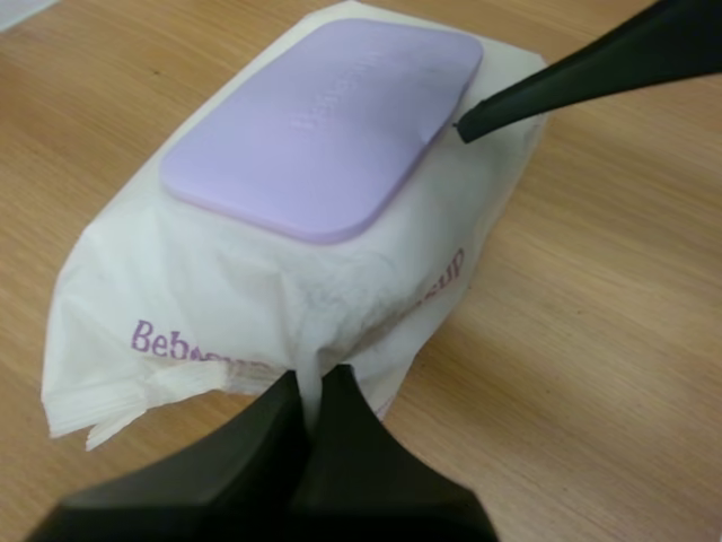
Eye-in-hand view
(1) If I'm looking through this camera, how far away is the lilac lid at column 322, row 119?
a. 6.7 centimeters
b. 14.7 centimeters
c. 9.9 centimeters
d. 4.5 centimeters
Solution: b
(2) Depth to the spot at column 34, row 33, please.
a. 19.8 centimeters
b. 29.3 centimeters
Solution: b
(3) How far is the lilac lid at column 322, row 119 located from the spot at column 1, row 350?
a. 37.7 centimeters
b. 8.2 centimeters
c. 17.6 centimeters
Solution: c
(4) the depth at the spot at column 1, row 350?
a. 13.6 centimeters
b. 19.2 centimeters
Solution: b
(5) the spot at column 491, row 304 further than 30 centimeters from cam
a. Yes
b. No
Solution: b
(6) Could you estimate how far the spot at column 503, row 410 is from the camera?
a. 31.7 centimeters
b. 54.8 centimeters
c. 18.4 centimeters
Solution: c
